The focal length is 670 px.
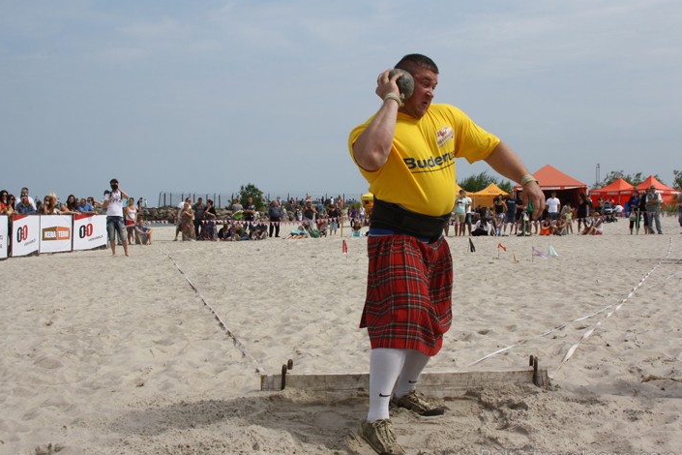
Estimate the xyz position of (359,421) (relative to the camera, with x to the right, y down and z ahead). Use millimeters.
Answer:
(100, 1054, 3660)

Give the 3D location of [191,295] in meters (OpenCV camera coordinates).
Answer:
(-1.82, 0.83, 8.19)

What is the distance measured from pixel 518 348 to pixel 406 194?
245 centimetres

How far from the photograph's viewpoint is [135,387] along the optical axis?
14.3 ft

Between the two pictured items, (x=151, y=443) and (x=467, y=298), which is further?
(x=467, y=298)

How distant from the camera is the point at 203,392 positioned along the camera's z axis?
4226 mm

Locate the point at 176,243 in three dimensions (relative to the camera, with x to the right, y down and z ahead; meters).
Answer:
(-4.98, 0.48, 20.41)

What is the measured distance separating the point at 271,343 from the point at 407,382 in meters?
2.11

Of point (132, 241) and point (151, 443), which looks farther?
point (132, 241)

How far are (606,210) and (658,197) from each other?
12.6 metres

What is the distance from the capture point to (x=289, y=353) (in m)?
5.25

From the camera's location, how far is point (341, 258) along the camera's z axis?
43.0ft

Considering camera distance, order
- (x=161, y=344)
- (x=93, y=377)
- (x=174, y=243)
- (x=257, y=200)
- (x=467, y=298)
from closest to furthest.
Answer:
(x=93, y=377) < (x=161, y=344) < (x=467, y=298) < (x=174, y=243) < (x=257, y=200)

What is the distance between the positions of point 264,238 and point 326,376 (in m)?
19.9

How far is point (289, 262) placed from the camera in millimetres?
12463

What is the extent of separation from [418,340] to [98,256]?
13.6m

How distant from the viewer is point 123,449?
3132 mm

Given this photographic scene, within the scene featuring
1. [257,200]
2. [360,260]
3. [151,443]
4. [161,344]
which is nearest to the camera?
[151,443]

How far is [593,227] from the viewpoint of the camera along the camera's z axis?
22.7m

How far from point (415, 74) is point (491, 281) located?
20.7 feet

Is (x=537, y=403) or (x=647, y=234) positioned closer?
(x=537, y=403)

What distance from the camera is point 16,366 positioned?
4.86 metres

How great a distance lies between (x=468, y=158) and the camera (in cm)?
378
